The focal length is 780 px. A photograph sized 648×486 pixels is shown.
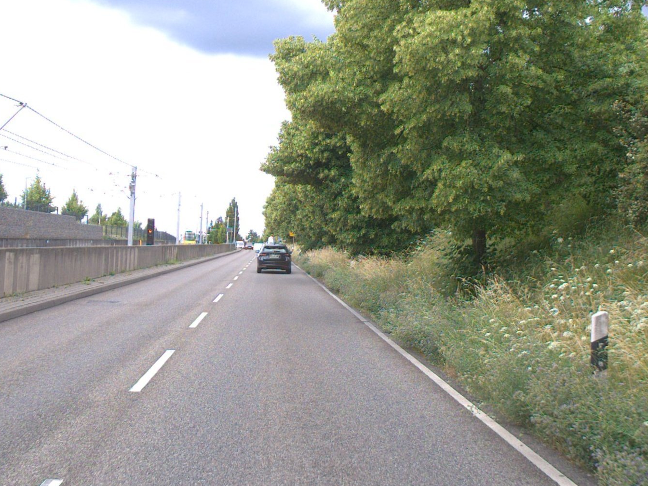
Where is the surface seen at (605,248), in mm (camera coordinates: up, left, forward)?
(-83, -4759, 13415)

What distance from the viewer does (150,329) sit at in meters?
13.4

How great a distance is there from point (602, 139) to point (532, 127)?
7.18 ft

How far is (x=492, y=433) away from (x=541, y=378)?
101cm

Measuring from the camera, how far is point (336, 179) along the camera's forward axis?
29869 millimetres

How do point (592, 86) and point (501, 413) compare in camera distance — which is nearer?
point (501, 413)

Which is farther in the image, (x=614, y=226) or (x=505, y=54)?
(x=505, y=54)

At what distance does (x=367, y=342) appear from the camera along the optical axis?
12.5 metres

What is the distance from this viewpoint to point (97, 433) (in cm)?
618

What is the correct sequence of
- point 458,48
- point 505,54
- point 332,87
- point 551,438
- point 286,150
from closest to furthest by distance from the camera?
point 551,438, point 458,48, point 332,87, point 505,54, point 286,150

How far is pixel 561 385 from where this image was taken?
19.5 feet

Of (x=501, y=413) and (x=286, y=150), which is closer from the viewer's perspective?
(x=501, y=413)

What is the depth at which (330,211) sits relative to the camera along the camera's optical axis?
101ft

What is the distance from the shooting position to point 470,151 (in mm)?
14281

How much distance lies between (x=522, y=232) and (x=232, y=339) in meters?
10.9

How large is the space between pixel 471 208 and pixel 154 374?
7253 millimetres

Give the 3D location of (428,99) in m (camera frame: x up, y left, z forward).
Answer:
(2.55, -1.94, 14.53)

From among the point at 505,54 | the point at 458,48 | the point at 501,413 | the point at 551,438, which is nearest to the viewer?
the point at 551,438

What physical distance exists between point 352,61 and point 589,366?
1127 cm

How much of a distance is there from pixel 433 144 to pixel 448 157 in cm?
92

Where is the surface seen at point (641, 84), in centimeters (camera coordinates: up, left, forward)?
(256, -539, 1348)

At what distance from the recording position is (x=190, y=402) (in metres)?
7.45

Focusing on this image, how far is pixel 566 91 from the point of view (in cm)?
1761
